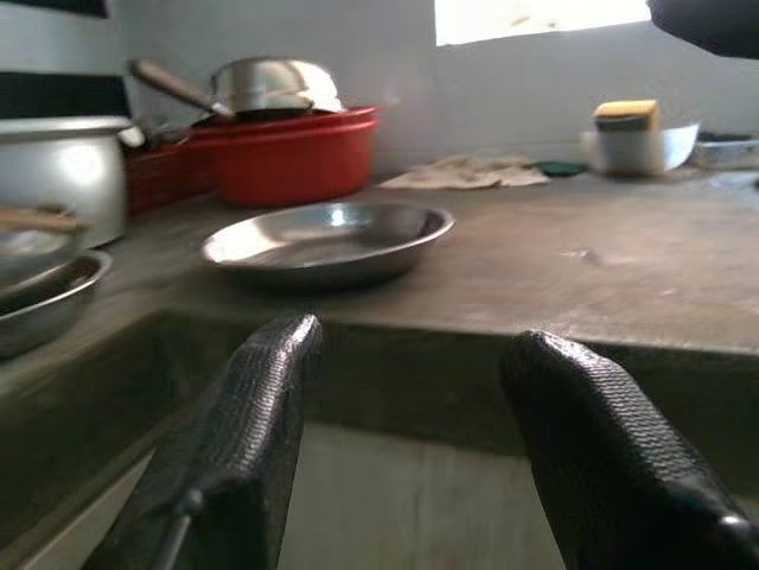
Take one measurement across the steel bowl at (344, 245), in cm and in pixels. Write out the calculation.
True span ≈ 16.1 cm
Edge pixels: (202, 250), (433, 243)
Apparent span = sqrt((433 - 202)^2 + (250 - 243)^2) = 231 px
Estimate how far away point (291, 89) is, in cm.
60.4
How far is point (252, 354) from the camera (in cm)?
7.6
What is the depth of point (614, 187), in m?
0.552
